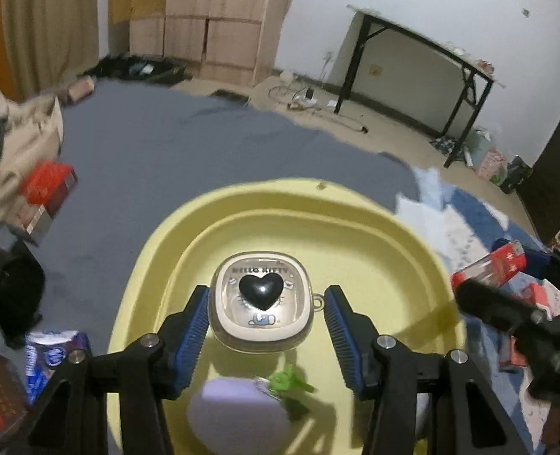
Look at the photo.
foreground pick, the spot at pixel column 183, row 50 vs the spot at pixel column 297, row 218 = the spot at pixel column 297, row 218
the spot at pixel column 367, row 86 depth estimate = 1.7 metres
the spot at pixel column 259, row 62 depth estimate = 1.5 metres
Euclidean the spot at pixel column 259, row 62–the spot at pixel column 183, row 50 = 0.5 metres
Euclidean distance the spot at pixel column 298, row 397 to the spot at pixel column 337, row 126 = 1.5 metres
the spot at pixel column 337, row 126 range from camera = 1.4 metres
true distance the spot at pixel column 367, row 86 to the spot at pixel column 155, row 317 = 2.0 metres
